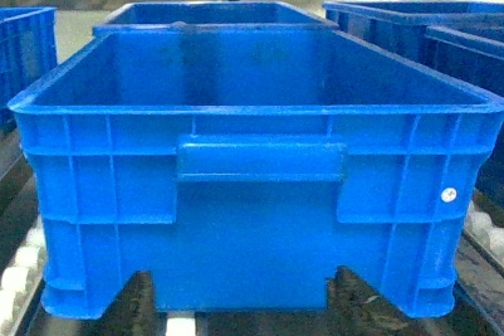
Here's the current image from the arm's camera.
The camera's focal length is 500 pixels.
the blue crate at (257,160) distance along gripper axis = 19.6 cm
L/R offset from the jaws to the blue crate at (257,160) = right: 2.9 cm
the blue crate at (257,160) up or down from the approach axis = down
